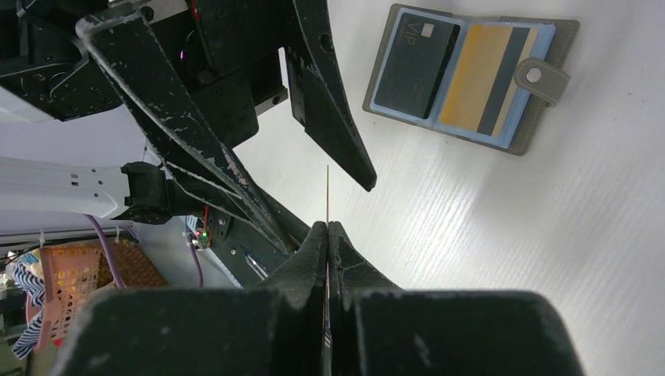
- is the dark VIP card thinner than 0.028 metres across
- No.
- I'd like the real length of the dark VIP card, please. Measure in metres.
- I'd say 0.085 metres.
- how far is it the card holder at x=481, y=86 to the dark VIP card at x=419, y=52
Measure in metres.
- Looks like 0.065 metres.
